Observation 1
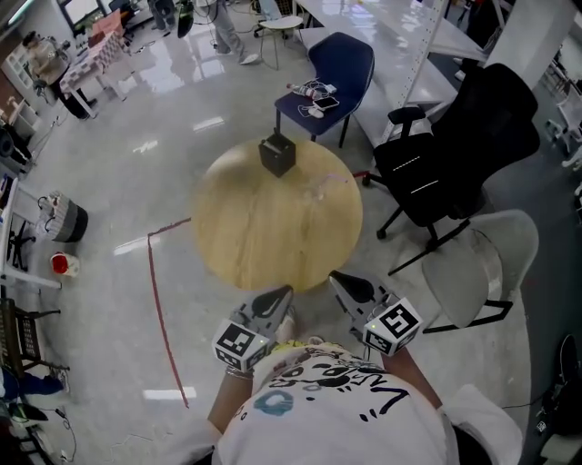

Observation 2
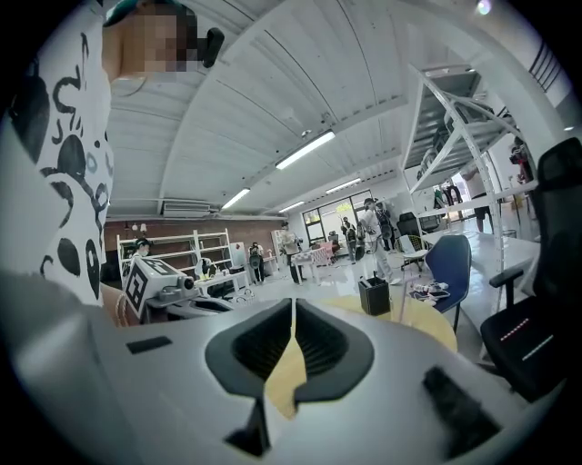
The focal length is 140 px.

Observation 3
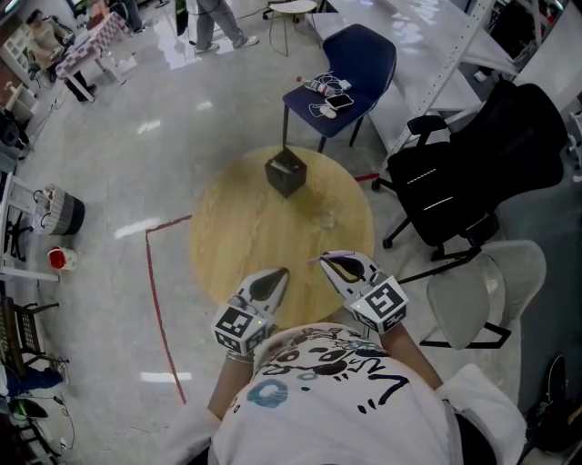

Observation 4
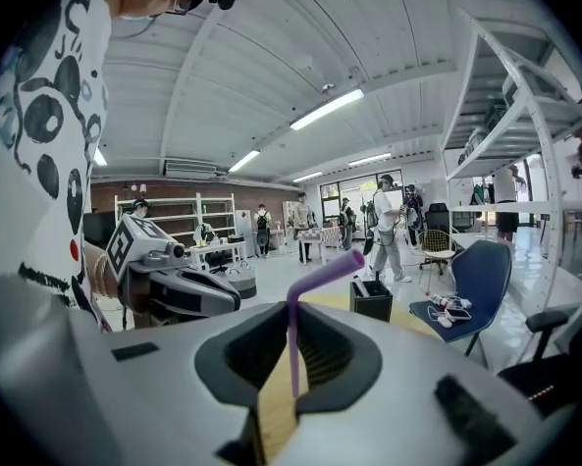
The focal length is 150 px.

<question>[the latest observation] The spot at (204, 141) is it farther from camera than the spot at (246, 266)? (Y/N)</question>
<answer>Y</answer>
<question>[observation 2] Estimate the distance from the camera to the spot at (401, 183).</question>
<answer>13.7 ft</answer>
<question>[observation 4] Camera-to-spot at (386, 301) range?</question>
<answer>0.9 ft</answer>
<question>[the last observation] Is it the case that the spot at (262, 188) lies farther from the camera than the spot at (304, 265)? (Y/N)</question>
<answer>Y</answer>
